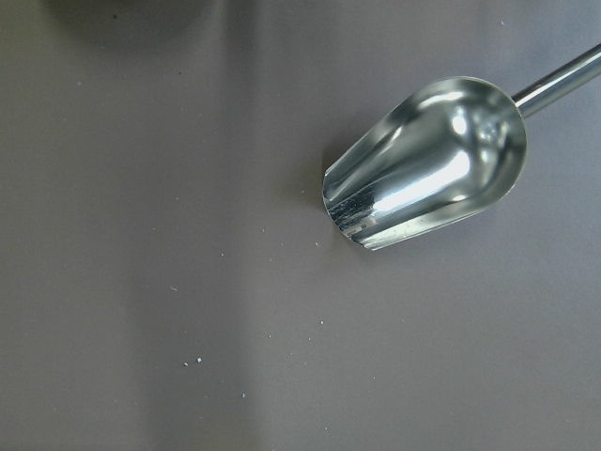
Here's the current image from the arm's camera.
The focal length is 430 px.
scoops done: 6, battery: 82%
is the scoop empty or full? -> the scoop looks empty.
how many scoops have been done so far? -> 6 scoops
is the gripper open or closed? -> can't tell, since no gripper fingers are clearly visible in the picture.
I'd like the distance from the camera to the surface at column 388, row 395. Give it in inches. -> 14 inches.
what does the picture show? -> a shiny metal scoop lies on a plain grey surface with a few tiny pale specks scattered around.
